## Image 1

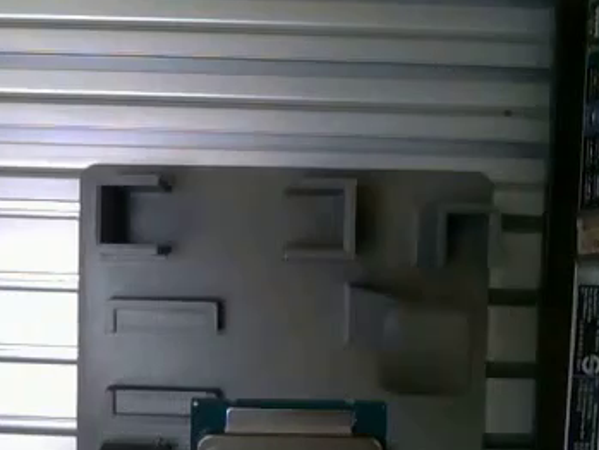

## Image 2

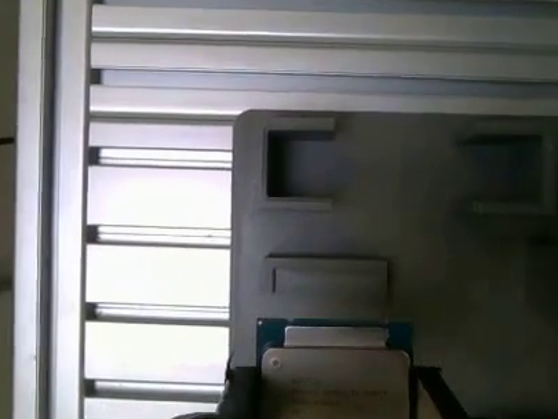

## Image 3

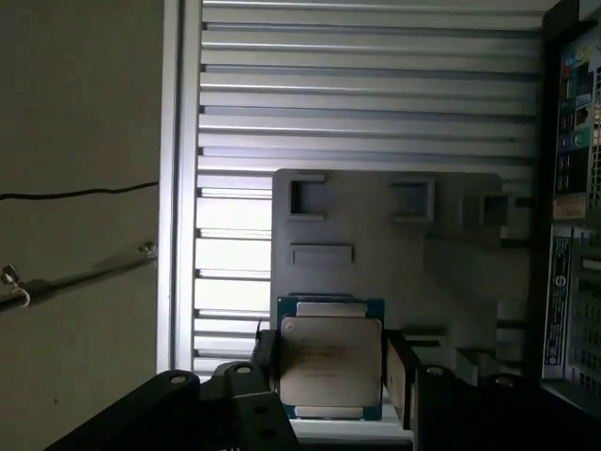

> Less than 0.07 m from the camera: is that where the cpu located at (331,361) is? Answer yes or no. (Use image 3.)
no
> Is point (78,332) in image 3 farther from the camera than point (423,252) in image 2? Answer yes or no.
yes
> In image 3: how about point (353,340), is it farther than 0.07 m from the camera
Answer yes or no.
yes
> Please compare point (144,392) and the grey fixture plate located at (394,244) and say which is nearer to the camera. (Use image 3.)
point (144,392)
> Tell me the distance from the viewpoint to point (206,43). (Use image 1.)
approx. 0.368 m
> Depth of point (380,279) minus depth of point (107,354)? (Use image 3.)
approx. -0.860 m
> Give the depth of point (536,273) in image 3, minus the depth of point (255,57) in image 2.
0.075 m
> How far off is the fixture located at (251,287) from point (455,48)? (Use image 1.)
approx. 0.168 m
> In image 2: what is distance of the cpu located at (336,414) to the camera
approx. 0.153 m
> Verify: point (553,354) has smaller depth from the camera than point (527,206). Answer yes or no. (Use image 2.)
no
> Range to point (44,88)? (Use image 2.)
approx. 0.277 m
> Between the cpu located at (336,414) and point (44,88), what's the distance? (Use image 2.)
approx. 0.218 m
